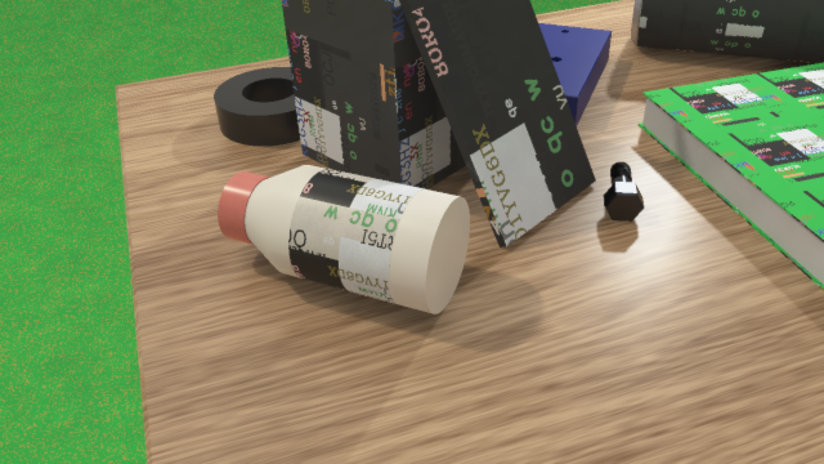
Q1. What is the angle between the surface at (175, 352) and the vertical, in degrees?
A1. 90°

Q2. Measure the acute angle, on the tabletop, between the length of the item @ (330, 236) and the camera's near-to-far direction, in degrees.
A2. 65°

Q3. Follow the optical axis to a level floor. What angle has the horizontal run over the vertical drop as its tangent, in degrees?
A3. 54°

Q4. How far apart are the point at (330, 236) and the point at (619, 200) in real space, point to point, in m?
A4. 0.138 m

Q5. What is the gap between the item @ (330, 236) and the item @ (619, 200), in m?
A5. 0.073 m

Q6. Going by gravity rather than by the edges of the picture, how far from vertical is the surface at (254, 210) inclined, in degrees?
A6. 32°

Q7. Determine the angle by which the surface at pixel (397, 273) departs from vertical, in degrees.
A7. 11°

